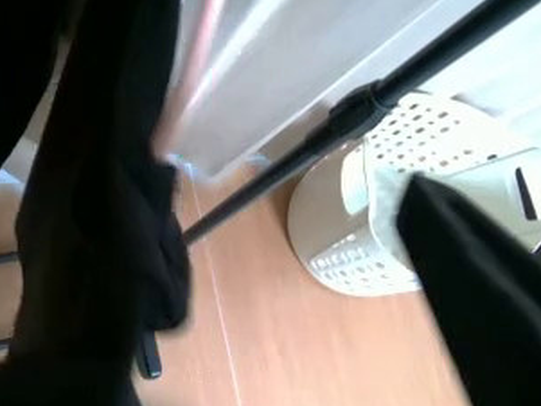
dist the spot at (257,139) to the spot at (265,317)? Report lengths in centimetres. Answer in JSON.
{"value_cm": 41}

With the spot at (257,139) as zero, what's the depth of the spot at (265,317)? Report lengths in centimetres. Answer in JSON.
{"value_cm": 17}

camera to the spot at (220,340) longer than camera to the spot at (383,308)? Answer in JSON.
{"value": false}

